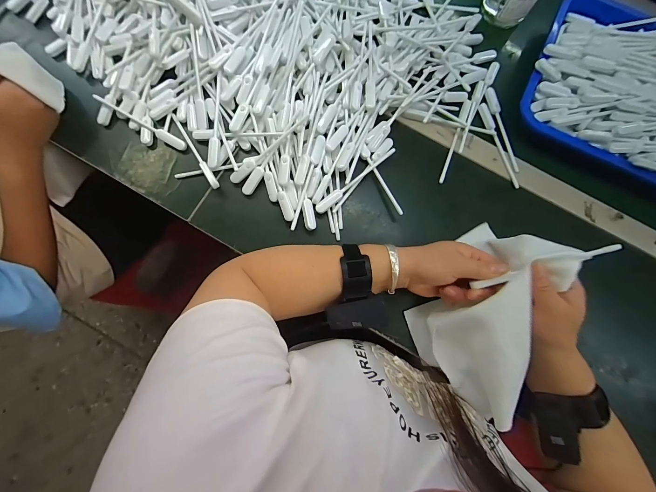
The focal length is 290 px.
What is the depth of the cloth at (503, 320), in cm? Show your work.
Edge pixels: (579, 250), (496, 428)
Real span ≈ 23.5 cm
Span in pixels = √((579 - 496)² + (428 - 250)²) = 196 px
Distance = focal length × real span / span in pixels = 290 × 23.5 / 196 = 34.8 cm
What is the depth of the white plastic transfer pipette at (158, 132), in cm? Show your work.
Edge pixels: (92, 96), (186, 148)
Real span ≈ 15.6 cm
Span in pixels = √((186 - 92)² + (148 - 96)²) = 107 px
Distance = focal length × real span / span in pixels = 290 × 15.6 / 107 = 42.3 cm
